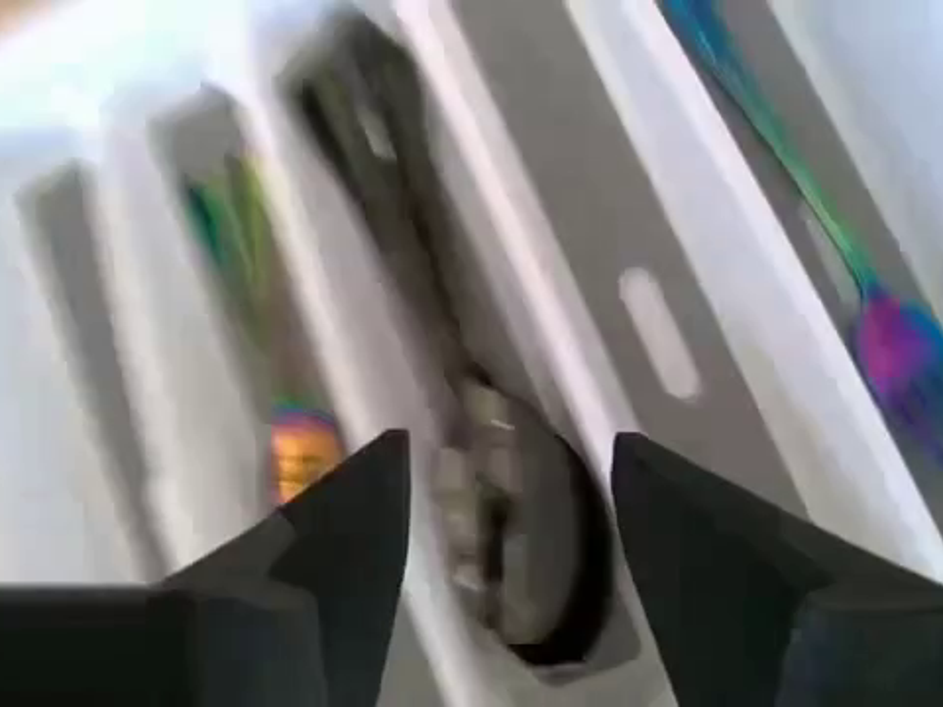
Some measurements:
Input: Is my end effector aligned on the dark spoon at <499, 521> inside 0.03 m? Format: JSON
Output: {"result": false}
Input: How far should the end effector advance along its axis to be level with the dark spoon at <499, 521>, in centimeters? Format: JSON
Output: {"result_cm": 5.4}
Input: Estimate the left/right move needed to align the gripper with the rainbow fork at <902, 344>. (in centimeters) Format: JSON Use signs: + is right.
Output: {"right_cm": 11.1}
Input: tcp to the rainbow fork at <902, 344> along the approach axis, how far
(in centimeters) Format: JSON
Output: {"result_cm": 6.7}
